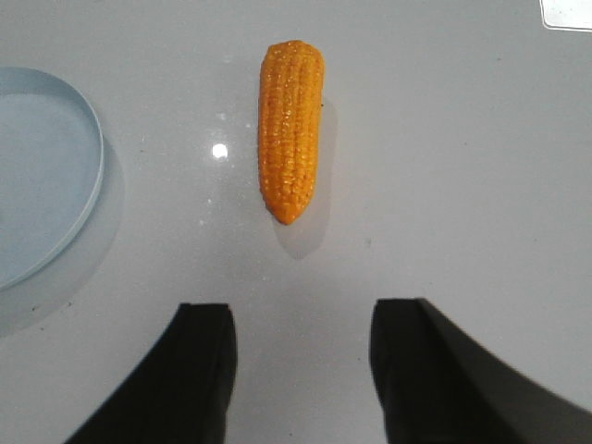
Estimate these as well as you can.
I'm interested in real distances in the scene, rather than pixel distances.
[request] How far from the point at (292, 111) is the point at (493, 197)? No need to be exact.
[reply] 152 mm
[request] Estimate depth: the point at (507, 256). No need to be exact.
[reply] 303 mm
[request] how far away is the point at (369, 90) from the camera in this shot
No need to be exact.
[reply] 359 mm
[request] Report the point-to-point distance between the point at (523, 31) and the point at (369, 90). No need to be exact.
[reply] 140 mm
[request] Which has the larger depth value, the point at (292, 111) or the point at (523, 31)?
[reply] the point at (523, 31)
